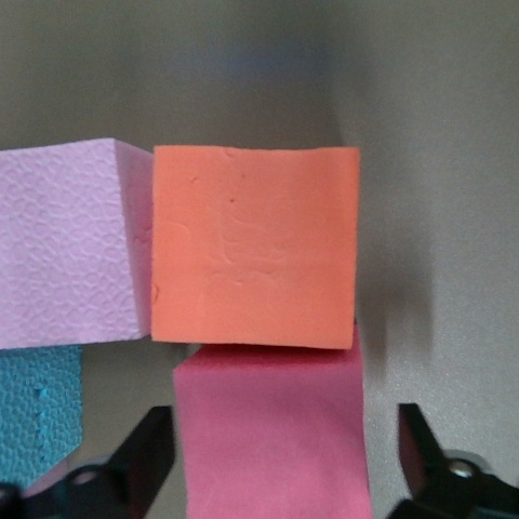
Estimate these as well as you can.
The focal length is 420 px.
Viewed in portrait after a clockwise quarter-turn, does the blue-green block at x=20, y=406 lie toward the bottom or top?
Top.

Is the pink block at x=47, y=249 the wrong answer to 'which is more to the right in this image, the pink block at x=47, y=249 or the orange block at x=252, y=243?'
Yes.

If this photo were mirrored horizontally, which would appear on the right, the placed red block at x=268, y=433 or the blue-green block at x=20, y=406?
The blue-green block.

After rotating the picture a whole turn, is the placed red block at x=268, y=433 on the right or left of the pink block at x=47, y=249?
Right.

